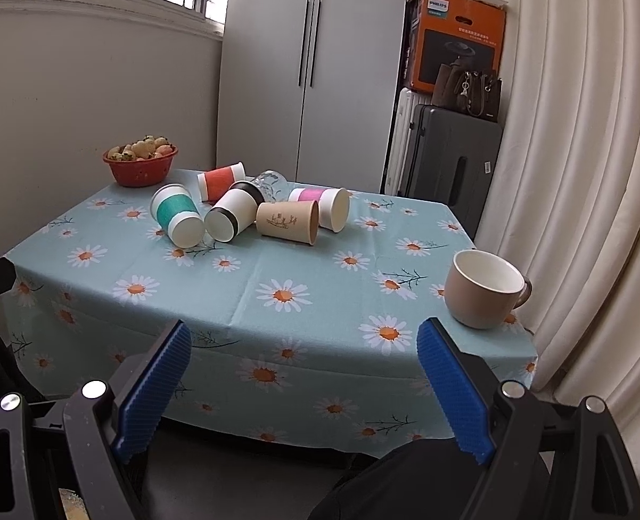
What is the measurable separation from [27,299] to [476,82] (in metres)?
1.61

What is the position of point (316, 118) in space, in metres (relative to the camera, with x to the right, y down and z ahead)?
(-0.016, -0.797, 1.723)

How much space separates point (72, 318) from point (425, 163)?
1357mm

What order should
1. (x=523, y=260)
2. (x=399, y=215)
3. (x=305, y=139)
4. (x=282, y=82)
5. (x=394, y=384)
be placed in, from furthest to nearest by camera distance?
(x=305, y=139)
(x=282, y=82)
(x=523, y=260)
(x=399, y=215)
(x=394, y=384)

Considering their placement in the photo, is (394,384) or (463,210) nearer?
(394,384)

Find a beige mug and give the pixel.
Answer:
(487, 288)

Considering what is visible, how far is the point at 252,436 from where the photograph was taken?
450 millimetres

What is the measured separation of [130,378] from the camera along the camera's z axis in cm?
7.4

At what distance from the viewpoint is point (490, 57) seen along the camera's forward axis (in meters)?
1.20

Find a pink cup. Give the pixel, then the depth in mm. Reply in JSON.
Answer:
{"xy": [322, 204], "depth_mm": 532}

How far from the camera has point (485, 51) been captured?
1189 millimetres

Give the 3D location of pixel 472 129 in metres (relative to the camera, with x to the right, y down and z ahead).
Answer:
(0.657, -0.539, 1.202)

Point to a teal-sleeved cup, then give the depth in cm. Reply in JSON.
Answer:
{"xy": [177, 215], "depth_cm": 43.4}

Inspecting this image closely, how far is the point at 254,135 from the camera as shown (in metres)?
1.80

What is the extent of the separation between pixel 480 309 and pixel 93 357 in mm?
537

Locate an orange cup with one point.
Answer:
(221, 181)

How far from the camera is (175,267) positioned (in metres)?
0.42

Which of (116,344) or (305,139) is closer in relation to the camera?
(116,344)

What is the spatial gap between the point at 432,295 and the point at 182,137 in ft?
4.87

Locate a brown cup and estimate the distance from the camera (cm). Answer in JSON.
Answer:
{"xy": [288, 221], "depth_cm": 48.2}

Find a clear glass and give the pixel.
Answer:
(270, 183)

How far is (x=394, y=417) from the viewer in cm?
39.0

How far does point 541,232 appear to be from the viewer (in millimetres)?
986
